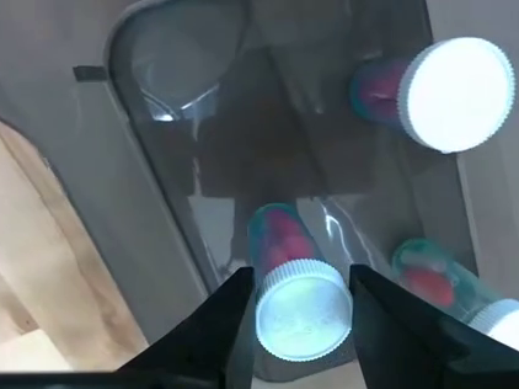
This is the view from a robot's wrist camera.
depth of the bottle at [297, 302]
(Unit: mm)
96 millimetres
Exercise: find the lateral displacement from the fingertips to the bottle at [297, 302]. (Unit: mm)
left 4 millimetres
